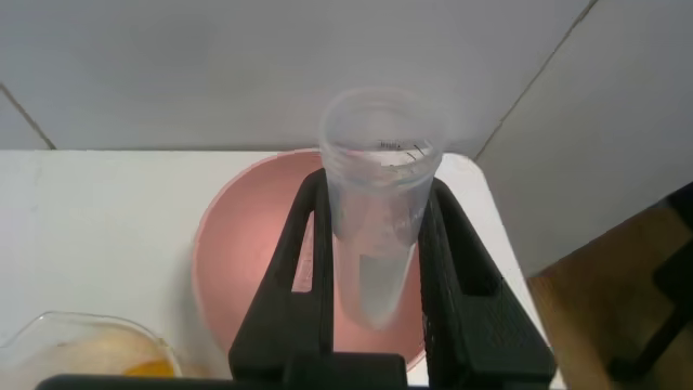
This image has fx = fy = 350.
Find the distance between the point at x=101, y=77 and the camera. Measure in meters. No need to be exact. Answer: ~0.24 m
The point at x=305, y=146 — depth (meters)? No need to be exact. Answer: ~0.33 m
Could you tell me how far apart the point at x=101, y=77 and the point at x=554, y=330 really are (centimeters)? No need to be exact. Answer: ~119 cm
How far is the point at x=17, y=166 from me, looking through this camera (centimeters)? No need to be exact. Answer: ~28 cm
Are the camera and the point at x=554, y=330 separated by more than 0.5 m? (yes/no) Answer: yes
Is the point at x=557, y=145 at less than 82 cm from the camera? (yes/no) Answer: yes
